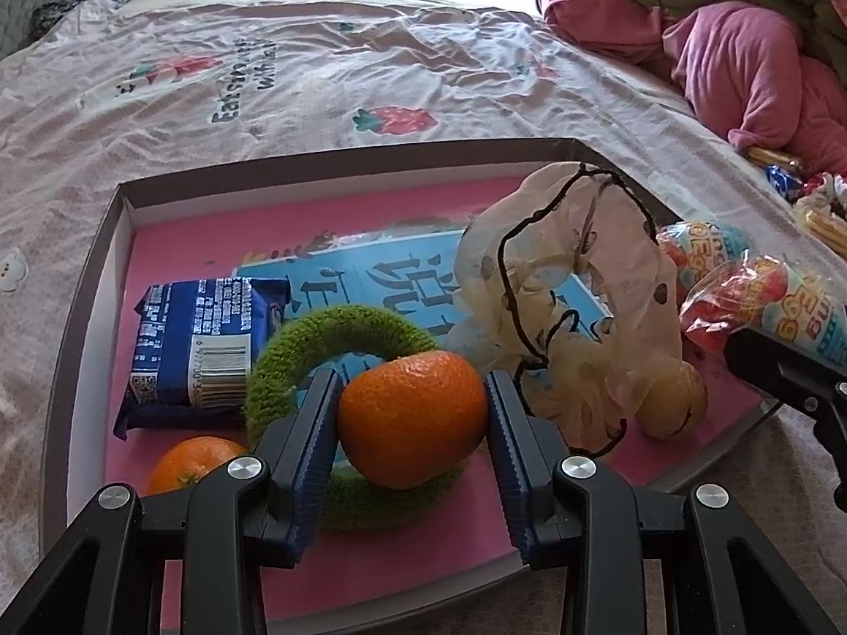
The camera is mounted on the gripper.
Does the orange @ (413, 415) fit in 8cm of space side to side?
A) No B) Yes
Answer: B)
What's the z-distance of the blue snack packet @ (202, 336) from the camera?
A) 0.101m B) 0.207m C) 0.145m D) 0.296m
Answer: C)
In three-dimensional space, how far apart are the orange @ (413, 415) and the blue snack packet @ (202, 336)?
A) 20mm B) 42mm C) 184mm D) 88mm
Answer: D)
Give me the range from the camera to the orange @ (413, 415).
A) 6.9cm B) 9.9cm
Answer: B)
